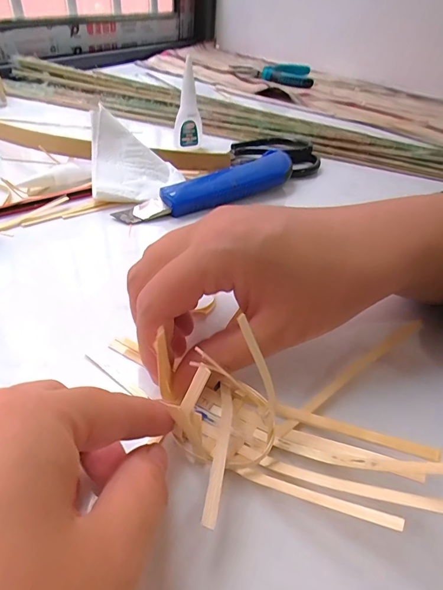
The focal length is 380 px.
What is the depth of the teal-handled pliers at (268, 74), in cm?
68.4
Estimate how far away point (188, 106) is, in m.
0.386
